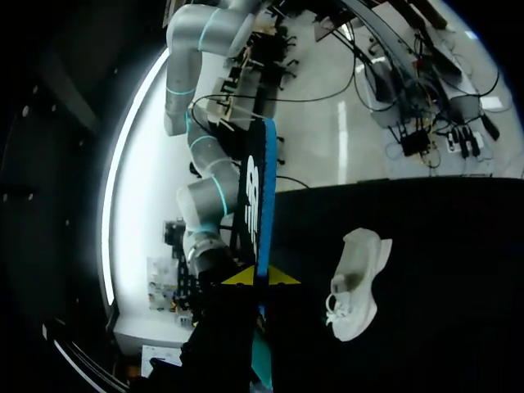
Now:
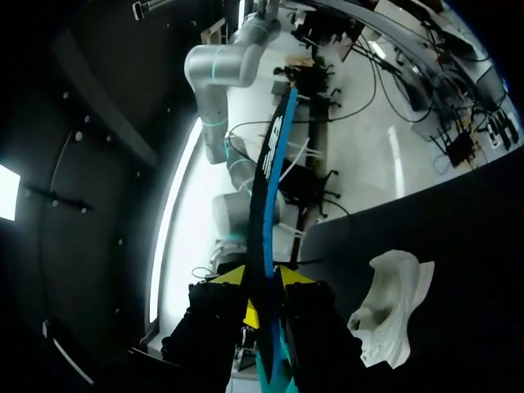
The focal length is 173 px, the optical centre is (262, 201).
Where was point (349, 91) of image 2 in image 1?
[307, 64]
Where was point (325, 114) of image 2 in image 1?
[277, 82]
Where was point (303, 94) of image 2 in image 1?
[258, 60]
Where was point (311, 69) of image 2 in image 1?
[272, 37]
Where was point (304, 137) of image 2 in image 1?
[250, 102]
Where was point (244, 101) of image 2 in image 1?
hidden
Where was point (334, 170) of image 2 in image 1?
[280, 137]
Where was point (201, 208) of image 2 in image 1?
[142, 174]
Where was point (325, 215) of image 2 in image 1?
hidden
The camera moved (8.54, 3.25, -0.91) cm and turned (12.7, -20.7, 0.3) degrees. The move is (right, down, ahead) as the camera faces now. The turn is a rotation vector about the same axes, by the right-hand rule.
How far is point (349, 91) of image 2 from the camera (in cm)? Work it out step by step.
Same point in image 1: (307, 64)
Lens distortion: too large to triangulate
Estimated depth ≈ 205.6 cm
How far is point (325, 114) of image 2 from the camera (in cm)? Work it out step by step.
Same point in image 1: (277, 82)
Lens distortion: too large to triangulate
Estimated depth ≈ 289.9 cm
